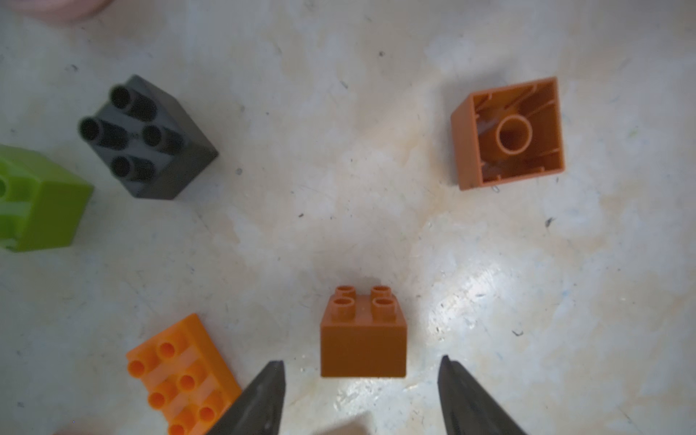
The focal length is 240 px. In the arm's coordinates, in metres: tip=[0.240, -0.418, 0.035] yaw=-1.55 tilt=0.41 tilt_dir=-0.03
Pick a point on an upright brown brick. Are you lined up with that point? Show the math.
Upright brown brick: at (363, 339)
Spot straight below the gripper: (356, 343)
Offset right in the picture ≈ 0.002 m
Offset up in the picture ≈ 0.017 m
Picture right, in the arm's axes = (cos(yaw), sin(yaw)) = (cos(-1.55), sin(-1.55)) = (0.021, -1.000)
Picture up, in the arm's axes = (-sin(yaw), cos(yaw)) = (1.000, 0.021)
Move = offset right × picture right + offset up × picture up = 0.002 × (0.021, -1.000) + 0.017 × (1.000, 0.021) = (0.017, -0.002) m
Goal = tip + move = (0.240, -0.418) + (0.017, -0.002) = (0.257, -0.420) m
Length of the move = √(0.017² + (-0.002)²) = 0.017 m
Lined up (within 0.02 m)? 0.017 < 0.02, so yes
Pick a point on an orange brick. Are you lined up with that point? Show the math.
Orange brick: at (181, 376)
Spot straight below the gripper: (356, 343)
Offset right in the picture ≈ -0.075 m
Offset up in the picture ≈ -0.007 m
Picture right, in the arm's axes = (cos(yaw), sin(yaw)) = (cos(-1.55), sin(-1.55)) = (0.021, -1.000)
Picture up, in the arm's axes = (-sin(yaw), cos(yaw)) = (1.000, 0.021)
Move = offset right × picture right + offset up × picture up = -0.075 × (0.021, -1.000) + (-0.007) × (1.000, 0.021) = (-0.009, 0.075) m
Goal = tip + move = (0.240, -0.418) + (-0.009, 0.075) = (0.231, -0.343) m
Length of the move = √((-0.009)² + 0.075²) = 0.076 m
Lined up (within 0.02 m)? 0.076 ≥ 0.02, so no
